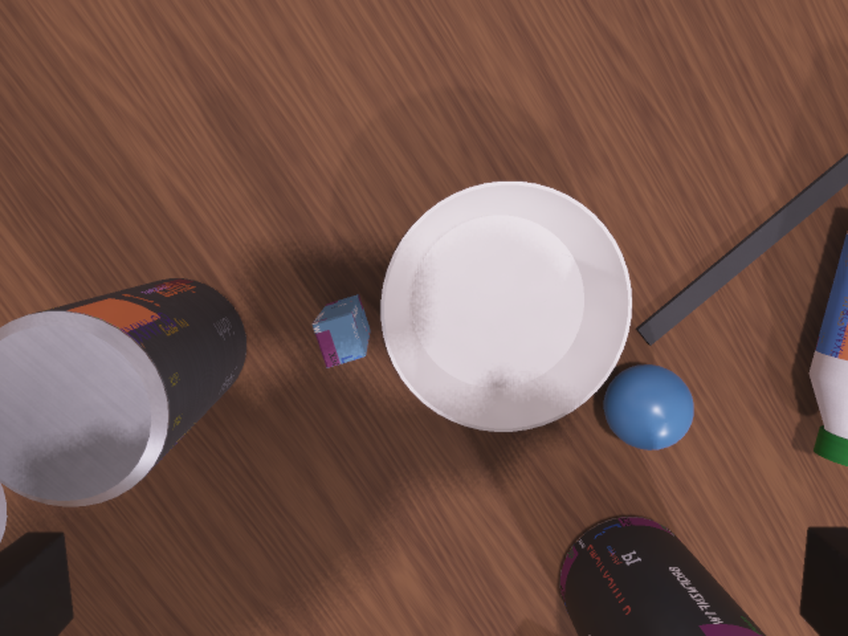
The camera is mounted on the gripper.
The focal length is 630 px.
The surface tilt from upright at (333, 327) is 89 degrees.
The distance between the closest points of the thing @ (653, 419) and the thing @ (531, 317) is 1cm.
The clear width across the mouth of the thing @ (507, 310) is 12cm.
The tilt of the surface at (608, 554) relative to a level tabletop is 90 degrees.
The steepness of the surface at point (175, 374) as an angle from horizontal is 90 degrees.
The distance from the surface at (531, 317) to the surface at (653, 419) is 8cm.
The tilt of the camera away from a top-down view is 9 degrees.
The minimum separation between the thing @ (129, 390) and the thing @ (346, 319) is 4cm.
